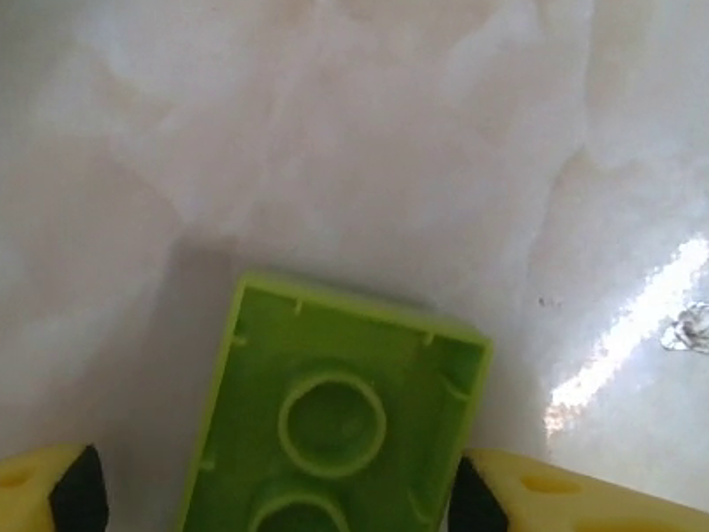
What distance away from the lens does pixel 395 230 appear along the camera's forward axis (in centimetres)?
9.6

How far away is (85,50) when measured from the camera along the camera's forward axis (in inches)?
3.44

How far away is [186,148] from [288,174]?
1.4 cm

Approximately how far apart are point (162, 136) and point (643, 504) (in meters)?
0.072

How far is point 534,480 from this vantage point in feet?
0.279

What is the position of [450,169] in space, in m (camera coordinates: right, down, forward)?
(0.013, -0.013, 0.096)

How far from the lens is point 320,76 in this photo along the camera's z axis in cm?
9.2

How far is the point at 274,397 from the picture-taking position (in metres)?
0.090

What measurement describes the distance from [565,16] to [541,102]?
0.012 meters

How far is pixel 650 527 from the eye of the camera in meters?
0.075

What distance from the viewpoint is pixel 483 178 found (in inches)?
3.79

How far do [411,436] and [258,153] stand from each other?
1.66 inches

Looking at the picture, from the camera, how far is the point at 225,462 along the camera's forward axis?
0.091 metres

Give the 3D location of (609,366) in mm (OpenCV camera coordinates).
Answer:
(36, 14, 103)

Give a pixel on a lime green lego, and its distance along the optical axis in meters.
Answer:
[336, 452], 0.090 meters
